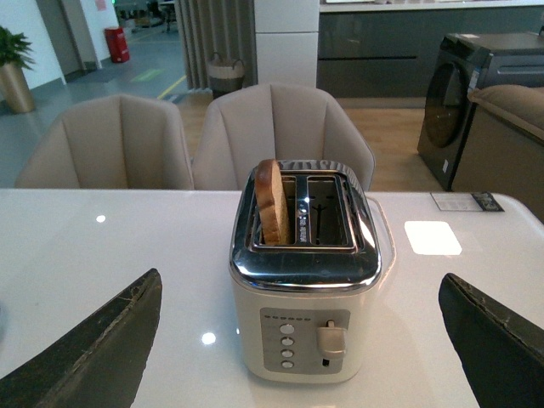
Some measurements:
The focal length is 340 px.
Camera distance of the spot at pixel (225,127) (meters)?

Roughly 0.911 m.

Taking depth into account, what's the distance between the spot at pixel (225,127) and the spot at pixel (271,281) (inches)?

Roughly 26.7 in.

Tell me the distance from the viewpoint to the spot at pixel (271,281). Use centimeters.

Roughly 30.7 cm.

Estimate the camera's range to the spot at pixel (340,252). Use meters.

Roughly 0.330 m.

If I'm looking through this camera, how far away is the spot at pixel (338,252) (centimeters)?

Roughly 33.0 cm.

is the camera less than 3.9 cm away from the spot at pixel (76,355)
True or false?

False.

